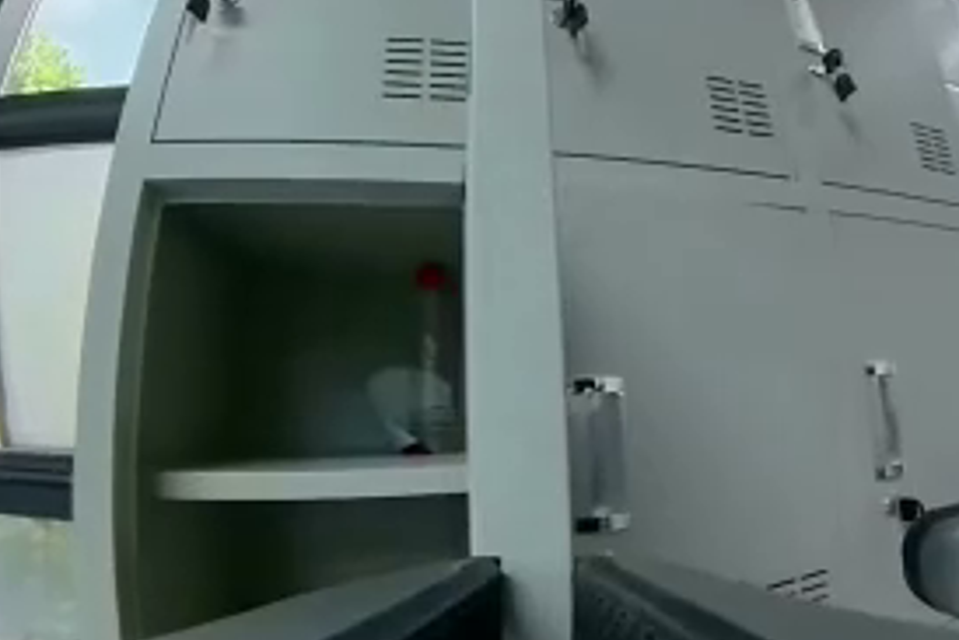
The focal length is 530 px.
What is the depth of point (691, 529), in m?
0.360
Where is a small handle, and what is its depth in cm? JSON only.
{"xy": [593, 456], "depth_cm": 35.5}
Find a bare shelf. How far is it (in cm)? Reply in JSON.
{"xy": [313, 484], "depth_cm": 32.2}
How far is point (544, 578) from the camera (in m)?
0.105
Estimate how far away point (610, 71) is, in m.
0.439
